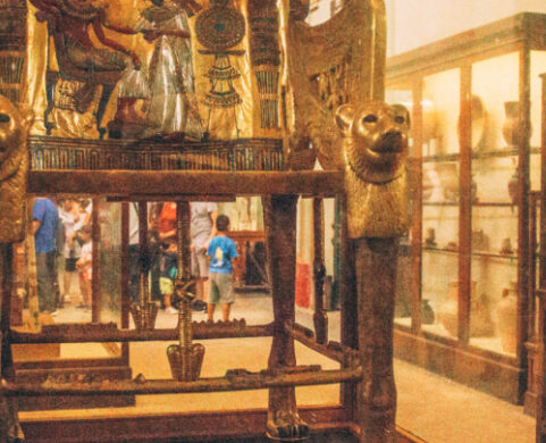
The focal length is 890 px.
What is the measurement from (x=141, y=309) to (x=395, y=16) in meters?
1.34

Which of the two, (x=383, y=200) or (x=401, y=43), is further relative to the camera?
(x=401, y=43)

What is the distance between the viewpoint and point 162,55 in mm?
2494

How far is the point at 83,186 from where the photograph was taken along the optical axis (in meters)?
2.06

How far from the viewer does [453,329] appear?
10.0ft

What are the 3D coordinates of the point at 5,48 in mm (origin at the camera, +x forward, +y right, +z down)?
(2458, -739, -476)

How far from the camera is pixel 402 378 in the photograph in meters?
3.17

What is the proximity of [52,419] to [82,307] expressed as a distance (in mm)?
691

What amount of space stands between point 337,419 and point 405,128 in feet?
5.37

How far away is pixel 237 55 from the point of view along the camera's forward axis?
104 inches

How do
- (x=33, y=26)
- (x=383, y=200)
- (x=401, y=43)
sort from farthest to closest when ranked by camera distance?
1. (x=401, y=43)
2. (x=33, y=26)
3. (x=383, y=200)

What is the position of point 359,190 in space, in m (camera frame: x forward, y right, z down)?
(2.08, 0.20, -0.07)

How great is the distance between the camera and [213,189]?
216cm

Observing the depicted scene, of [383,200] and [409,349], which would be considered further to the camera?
[409,349]

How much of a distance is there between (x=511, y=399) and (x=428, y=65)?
1232 millimetres

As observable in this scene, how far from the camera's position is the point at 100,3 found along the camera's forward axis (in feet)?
8.55

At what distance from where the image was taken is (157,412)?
319 centimetres

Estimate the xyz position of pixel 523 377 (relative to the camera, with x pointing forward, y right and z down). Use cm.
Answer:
(269, 76, 48)

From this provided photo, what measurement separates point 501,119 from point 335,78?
0.87m

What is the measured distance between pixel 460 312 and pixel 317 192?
109 cm

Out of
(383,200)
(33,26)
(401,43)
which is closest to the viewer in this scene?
(383,200)

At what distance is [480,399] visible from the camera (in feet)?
9.27

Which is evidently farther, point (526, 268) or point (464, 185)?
point (464, 185)
